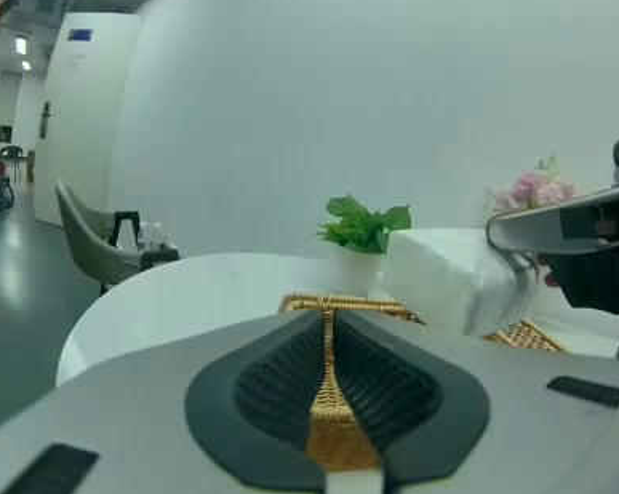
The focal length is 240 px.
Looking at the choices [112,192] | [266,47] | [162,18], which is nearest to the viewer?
[266,47]

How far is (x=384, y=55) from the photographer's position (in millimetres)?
495

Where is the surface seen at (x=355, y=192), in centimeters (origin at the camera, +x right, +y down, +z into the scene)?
(12.4, -14.3, 62.4)

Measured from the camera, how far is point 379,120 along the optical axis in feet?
1.794

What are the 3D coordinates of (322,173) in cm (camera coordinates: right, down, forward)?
(3.5, -20.9, 66.5)

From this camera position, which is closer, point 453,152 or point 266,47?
point 453,152

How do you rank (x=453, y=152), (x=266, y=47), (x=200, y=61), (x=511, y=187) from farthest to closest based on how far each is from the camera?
(x=200, y=61) > (x=266, y=47) > (x=453, y=152) > (x=511, y=187)

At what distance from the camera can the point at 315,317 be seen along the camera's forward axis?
10.7 cm

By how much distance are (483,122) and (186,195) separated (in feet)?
3.812

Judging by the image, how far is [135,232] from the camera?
1.054m

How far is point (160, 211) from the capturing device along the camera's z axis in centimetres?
121.2

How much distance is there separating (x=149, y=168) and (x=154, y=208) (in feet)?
0.809

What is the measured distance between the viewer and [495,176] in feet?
1.429

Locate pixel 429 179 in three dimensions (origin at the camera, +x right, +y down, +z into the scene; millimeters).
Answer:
(286, -152, 517)

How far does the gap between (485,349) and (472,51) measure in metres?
0.672

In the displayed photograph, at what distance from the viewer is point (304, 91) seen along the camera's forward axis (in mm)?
644

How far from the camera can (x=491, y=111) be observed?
0.402m

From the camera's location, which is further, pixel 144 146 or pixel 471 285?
pixel 144 146

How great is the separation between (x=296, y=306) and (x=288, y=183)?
543 millimetres

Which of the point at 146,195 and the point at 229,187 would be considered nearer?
the point at 229,187

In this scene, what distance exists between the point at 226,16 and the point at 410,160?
3.556ft

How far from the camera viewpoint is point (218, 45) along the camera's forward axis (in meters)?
0.818

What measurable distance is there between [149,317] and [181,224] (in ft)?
2.990
